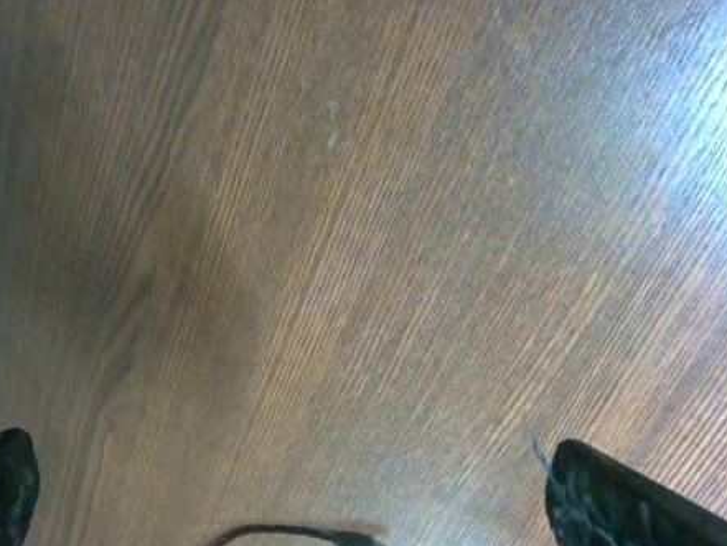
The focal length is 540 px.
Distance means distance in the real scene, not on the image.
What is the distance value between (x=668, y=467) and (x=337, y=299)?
16.5 centimetres

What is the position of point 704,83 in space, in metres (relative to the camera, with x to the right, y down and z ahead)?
(0.123, -0.069, 0.210)

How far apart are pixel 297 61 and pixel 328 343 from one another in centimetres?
12.9

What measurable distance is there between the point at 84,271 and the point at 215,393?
9.4 cm

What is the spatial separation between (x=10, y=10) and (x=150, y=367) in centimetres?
18.8

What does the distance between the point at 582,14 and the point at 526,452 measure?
18.9cm

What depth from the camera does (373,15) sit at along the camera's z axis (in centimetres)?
21.5

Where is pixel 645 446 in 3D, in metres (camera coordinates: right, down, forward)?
(0.124, 0.077, 0.254)

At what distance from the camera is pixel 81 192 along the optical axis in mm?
253

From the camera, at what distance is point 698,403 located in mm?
245

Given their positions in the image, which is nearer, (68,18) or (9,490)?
(9,490)

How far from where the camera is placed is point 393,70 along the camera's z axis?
22.0 cm

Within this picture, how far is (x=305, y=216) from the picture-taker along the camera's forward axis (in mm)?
243

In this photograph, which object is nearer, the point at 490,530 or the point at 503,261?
the point at 503,261

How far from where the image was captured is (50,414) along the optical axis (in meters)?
0.30

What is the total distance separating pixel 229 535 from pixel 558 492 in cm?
25.9

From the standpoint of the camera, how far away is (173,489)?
299 millimetres

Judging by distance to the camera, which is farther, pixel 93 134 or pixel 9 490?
pixel 93 134

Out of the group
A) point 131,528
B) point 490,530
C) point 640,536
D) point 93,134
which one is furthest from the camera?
point 131,528

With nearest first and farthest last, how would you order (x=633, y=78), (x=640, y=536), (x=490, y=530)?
(x=640, y=536) < (x=633, y=78) < (x=490, y=530)

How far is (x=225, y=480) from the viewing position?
292 mm

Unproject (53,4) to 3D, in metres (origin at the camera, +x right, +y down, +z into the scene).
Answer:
(-0.143, -0.125, 0.228)

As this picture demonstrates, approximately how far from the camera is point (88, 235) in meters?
0.26
